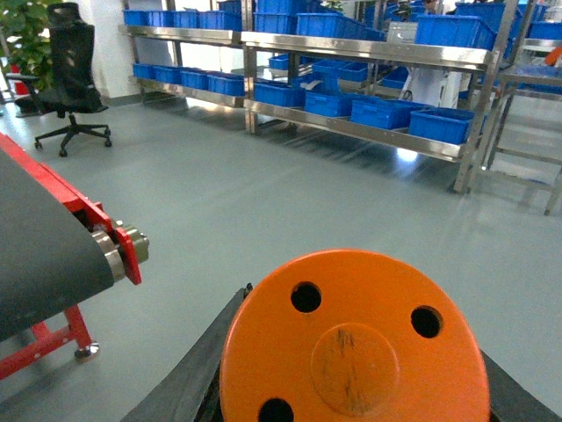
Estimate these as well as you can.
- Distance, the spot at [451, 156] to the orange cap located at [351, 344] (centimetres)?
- 246.0 centimeters
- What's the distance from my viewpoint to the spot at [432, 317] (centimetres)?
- 6.6 centimeters
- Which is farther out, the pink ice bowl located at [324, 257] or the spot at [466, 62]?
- Not visible
